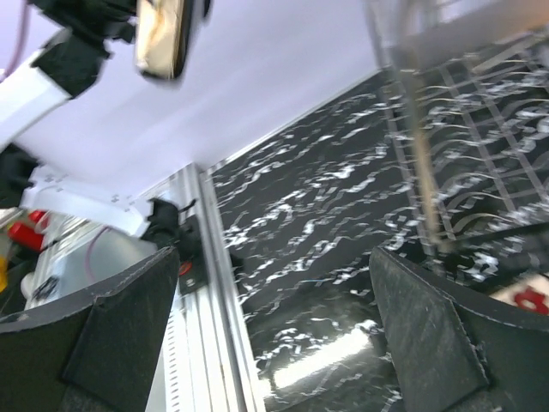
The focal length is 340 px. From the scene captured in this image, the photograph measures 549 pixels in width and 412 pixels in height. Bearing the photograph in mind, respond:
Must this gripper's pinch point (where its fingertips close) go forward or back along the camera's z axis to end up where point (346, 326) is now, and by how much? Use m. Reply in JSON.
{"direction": "forward", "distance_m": 0.358}

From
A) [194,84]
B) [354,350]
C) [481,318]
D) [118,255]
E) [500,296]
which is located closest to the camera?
[481,318]

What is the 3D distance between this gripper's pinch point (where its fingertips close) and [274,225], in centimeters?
53.8

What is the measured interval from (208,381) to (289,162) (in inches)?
18.61

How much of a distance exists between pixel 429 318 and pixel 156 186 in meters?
0.964

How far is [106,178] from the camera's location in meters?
0.918

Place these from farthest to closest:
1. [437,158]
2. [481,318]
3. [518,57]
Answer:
[518,57] > [437,158] > [481,318]

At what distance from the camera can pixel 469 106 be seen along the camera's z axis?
2.090ft

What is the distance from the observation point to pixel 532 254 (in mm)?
450

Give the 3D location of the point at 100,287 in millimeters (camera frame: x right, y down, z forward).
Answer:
(-51, 22, 96)

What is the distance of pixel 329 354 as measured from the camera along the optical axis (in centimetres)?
49.5

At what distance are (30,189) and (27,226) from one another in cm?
233.4

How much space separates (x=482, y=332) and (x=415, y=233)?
1.667 feet

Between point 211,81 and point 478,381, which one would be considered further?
point 211,81

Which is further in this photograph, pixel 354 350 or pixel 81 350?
pixel 354 350

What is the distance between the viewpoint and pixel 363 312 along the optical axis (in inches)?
19.98

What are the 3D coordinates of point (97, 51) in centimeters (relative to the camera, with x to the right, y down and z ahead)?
(-21.7, -18.9, 39.9)

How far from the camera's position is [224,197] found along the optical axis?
80.7 cm

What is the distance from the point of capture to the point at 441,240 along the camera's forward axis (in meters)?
0.515

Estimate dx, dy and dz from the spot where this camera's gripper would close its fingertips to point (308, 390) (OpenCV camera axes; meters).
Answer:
(0.046, 0.240, 0.331)

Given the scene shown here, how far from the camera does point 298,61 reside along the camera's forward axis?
2.741 ft

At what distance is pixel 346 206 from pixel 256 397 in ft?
1.170

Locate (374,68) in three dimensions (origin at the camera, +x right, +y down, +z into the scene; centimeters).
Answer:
(25.0, -36.5, 86.4)

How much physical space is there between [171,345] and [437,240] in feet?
1.658

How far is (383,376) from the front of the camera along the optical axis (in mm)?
448

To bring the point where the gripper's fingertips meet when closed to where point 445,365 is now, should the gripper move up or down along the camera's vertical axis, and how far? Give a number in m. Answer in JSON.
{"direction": "down", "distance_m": 0.020}
